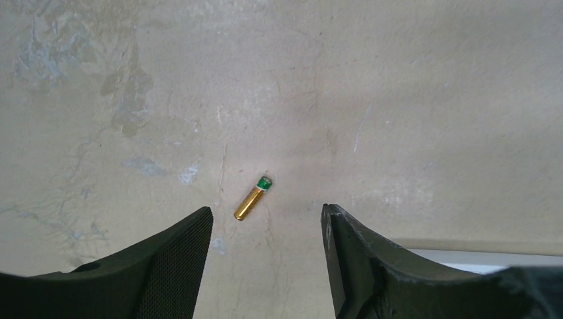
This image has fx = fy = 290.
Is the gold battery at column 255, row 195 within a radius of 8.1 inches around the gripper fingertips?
yes
